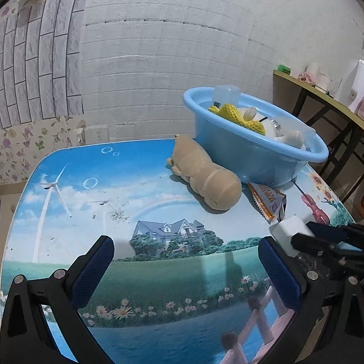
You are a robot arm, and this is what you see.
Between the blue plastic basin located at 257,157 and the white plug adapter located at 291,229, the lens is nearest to the white plug adapter.
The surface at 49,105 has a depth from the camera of 21 inches.
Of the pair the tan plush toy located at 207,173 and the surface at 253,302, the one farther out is the tan plush toy located at 207,173.
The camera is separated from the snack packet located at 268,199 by 8 inches.
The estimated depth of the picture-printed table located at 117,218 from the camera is 7 inches.
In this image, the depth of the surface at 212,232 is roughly 7 inches.
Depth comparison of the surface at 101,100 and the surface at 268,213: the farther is the surface at 101,100.
